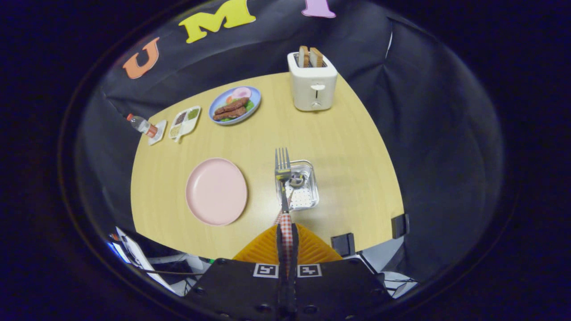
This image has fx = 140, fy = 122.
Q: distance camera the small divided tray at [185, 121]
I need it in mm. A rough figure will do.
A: ~432 millimeters
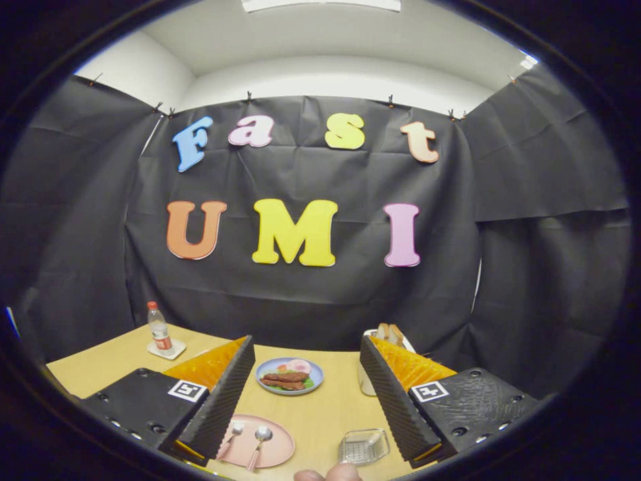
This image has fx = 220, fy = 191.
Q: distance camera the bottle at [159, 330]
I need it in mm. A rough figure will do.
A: ~454 millimeters
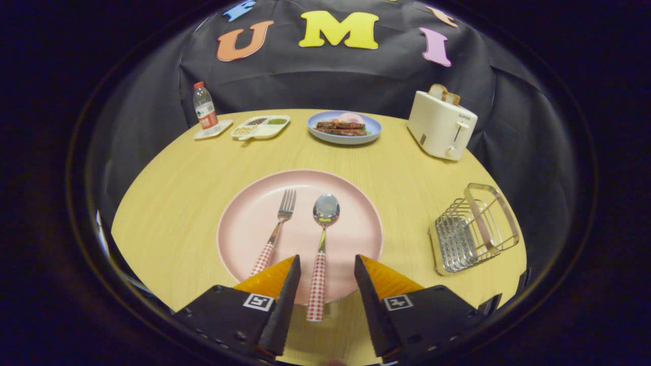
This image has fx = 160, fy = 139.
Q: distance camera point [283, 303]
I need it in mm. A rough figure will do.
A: ~66 millimeters
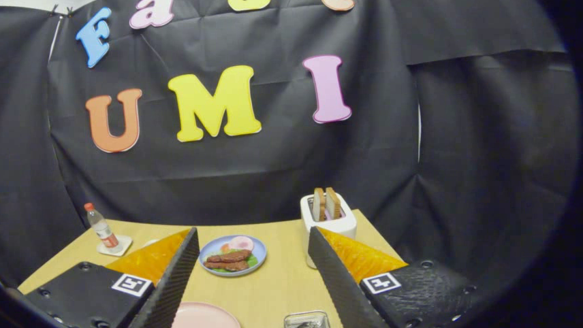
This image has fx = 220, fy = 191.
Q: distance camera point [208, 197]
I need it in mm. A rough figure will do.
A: ~821 millimeters
